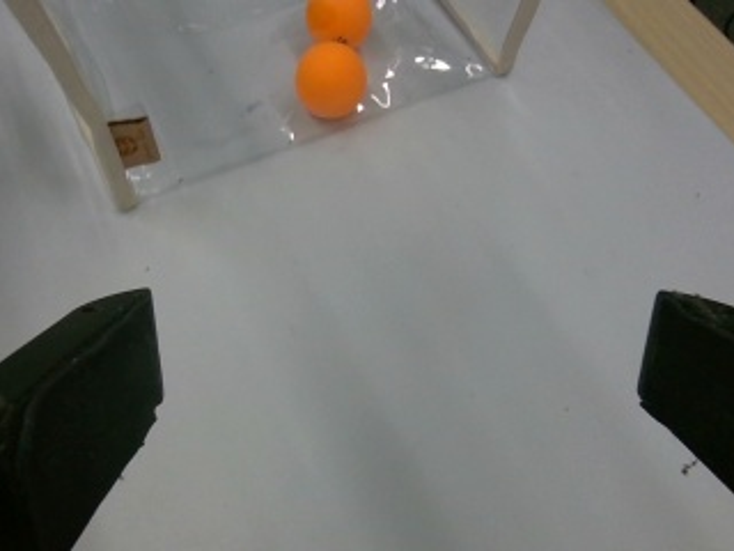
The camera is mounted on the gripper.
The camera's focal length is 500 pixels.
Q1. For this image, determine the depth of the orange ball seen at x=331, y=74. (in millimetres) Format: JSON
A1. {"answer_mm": 270}

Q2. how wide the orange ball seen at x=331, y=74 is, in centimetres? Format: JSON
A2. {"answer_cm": 3.8}

